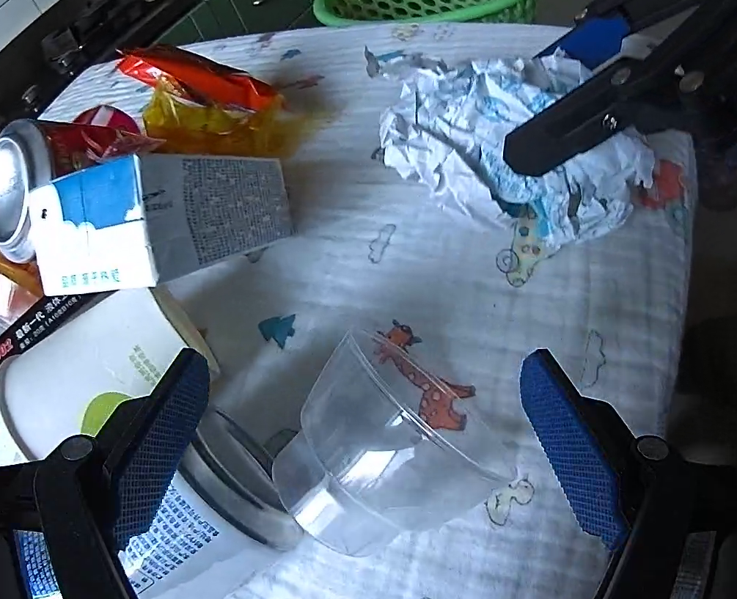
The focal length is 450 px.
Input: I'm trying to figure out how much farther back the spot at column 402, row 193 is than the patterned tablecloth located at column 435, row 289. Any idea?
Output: approximately 3.1 centimeters
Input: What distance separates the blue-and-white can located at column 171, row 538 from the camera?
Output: approximately 10.3 centimeters
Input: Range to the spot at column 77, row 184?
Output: approximately 12.3 centimeters
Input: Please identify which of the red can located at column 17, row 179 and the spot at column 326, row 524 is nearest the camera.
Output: the spot at column 326, row 524
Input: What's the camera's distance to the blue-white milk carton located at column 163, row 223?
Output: approximately 12.8 centimeters
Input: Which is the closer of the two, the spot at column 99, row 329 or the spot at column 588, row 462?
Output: the spot at column 588, row 462
